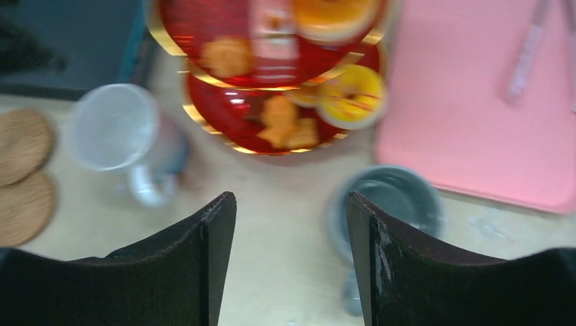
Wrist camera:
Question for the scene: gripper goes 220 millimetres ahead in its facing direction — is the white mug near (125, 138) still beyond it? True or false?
false
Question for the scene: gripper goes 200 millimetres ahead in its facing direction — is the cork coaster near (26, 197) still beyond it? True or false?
false
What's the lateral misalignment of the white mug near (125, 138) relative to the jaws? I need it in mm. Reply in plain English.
The arm's lateral step to align the jaws with the white mug near (125, 138) is 180 millimetres left.
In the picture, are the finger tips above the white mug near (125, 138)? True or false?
False.
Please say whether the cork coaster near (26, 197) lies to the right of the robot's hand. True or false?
false
